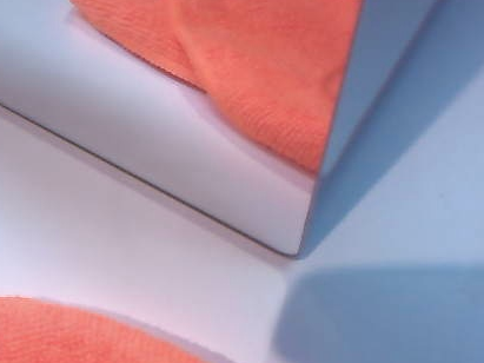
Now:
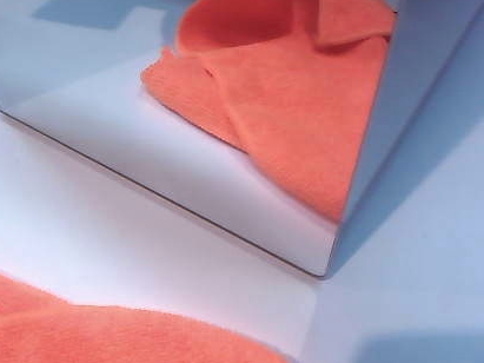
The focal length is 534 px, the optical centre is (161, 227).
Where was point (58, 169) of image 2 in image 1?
out of view
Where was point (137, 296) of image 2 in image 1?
[48, 284]
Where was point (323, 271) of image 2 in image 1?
[295, 248]
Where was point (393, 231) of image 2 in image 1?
[392, 194]
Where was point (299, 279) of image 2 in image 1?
[265, 261]
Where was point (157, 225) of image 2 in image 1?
[77, 188]
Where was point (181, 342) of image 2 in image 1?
[102, 352]
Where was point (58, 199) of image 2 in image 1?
out of view
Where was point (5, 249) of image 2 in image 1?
out of view
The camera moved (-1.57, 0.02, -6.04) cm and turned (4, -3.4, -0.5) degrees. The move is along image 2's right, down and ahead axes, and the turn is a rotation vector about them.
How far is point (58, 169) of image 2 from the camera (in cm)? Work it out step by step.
Same point in image 1: out of view, so can't triangulate
Depth by eye ~ 26.8 cm
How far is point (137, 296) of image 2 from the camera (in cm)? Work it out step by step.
Same point in image 1: (48, 284)
Lens distortion: small
Corrected for the turn = (48, 284) rotated by (-4, 3.4, 0.5) degrees = (79, 320)
Shift in x = 79 - 137 = -58 px
Pixels from centre = 79 - 161 = -82 px
Depth = (focal length * move right - pixels from centre * move ahead) / shift = (534 * (-1.57) - (-82) * (-6.04)) / (-58) = (-838.38 - 495.28) / (-58) = -1333.66 / (-58) = 23.0 cm
